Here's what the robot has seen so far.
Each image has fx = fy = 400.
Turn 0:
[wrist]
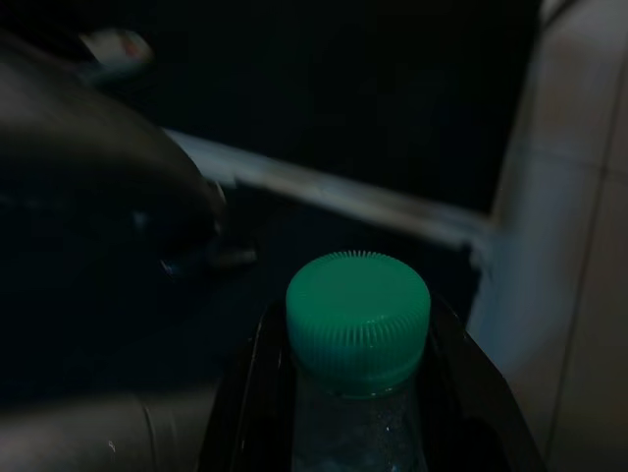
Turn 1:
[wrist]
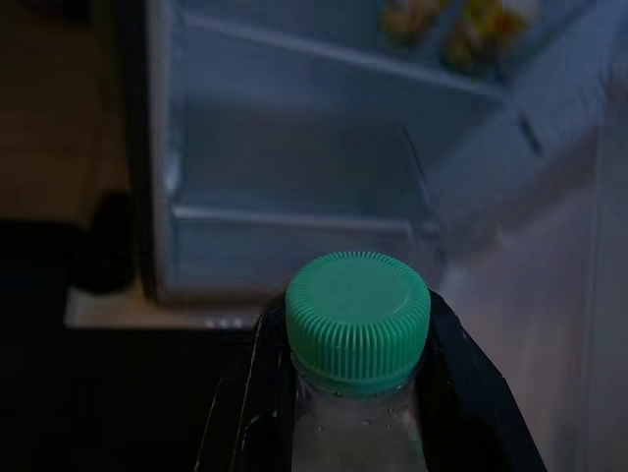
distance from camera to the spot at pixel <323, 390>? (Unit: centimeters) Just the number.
7.4
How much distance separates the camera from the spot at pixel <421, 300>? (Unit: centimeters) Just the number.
7.3
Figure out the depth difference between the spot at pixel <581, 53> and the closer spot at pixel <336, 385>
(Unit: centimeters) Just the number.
33.8
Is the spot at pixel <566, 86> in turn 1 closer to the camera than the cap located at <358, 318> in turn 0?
Nope.
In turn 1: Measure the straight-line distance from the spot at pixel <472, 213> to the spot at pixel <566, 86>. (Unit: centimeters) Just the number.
18.2
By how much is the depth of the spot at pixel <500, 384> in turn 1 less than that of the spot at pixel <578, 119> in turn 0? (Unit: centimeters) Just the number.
75.1
